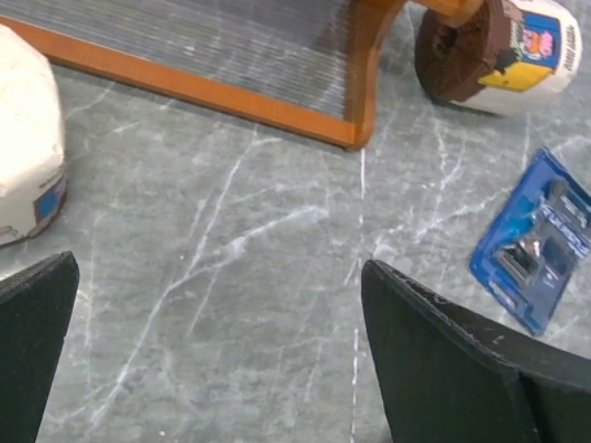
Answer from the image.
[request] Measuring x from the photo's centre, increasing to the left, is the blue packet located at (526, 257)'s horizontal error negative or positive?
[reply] Negative
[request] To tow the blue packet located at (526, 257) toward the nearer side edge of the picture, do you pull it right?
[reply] Yes
